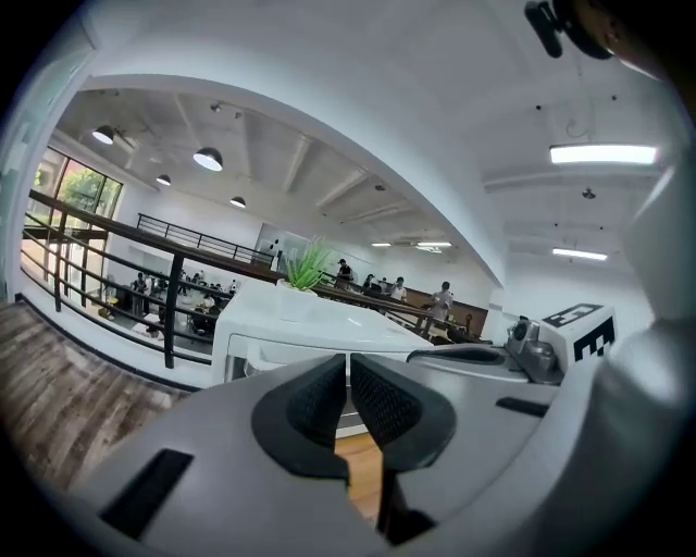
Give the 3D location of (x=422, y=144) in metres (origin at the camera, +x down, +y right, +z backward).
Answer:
(-1.516, 0.881, -1.500)

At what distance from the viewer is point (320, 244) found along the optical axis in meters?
0.24

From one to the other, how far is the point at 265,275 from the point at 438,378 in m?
1.13

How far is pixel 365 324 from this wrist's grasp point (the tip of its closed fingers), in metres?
0.25

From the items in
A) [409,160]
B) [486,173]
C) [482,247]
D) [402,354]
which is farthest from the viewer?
[482,247]

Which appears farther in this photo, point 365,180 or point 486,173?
point 365,180

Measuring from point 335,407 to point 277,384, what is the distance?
0.05 metres

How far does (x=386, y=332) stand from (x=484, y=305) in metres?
5.48

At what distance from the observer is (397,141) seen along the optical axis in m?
1.35

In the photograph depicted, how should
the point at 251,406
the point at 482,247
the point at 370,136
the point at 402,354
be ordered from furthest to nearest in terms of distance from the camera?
1. the point at 482,247
2. the point at 370,136
3. the point at 402,354
4. the point at 251,406

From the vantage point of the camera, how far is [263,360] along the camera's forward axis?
0.17 metres

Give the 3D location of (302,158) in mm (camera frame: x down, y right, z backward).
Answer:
(-2975, -1093, -3595)

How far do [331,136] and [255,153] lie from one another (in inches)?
154.17

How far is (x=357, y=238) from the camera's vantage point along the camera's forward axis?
21.598 feet

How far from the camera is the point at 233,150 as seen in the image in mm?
3144

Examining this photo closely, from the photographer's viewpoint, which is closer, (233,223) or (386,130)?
(386,130)

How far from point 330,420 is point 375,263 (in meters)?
6.63

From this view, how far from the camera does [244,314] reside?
7.46 inches

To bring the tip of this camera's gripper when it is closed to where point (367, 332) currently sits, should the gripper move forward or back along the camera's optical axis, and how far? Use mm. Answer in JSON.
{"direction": "forward", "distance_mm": 190}

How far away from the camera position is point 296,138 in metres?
2.93

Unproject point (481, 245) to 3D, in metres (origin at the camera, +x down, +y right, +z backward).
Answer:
(-0.551, 2.476, -2.497)

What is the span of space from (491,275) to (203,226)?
9042 mm

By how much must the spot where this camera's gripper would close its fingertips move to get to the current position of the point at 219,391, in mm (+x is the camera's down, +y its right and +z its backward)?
(-4, -62, 59)

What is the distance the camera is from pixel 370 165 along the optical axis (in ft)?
4.67

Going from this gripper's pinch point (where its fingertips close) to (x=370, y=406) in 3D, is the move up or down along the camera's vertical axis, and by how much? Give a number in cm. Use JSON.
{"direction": "down", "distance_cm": 2.3}

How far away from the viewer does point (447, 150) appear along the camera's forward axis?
169.7 centimetres

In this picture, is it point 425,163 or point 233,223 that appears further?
point 233,223
